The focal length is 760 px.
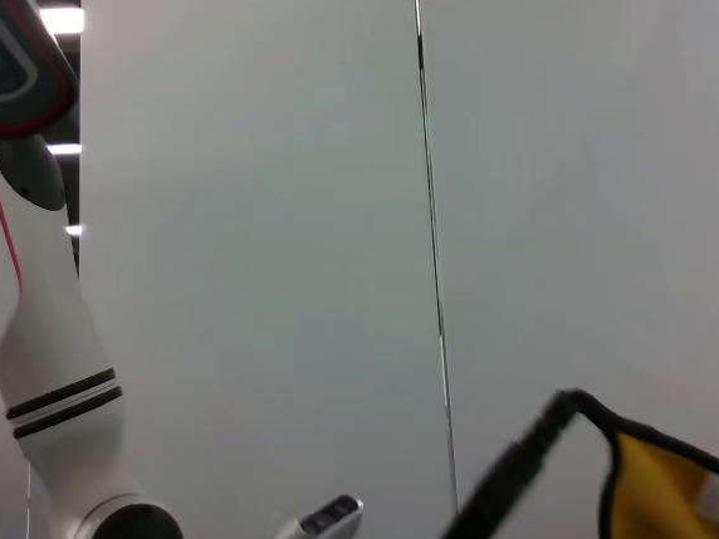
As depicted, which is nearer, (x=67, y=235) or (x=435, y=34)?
(x=67, y=235)

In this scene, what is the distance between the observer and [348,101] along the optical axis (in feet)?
2.754

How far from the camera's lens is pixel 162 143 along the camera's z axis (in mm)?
832

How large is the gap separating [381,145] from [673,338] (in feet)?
1.210

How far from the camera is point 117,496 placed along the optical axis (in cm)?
46.1

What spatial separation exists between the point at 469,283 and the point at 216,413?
11.51 inches

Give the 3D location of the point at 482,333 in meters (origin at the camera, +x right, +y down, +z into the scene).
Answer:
(0.128, 0.067, 0.789)

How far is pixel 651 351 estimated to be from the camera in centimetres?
78.4

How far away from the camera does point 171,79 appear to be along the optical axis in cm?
84.7

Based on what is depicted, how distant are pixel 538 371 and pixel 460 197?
0.201 meters

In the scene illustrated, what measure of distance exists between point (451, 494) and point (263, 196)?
36.5cm

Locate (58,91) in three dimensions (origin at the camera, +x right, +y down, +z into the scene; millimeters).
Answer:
(-124, -73, 321)

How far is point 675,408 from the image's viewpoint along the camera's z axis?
2.535ft

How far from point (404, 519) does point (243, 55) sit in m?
0.523

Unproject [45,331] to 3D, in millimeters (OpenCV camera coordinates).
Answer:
(-181, 36, 450)

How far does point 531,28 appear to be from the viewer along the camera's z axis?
33.61 inches

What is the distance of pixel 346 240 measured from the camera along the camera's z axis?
2.654 ft

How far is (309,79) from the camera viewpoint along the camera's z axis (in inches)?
33.27

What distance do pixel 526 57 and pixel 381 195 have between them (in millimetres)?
227

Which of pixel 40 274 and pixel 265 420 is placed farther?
pixel 265 420
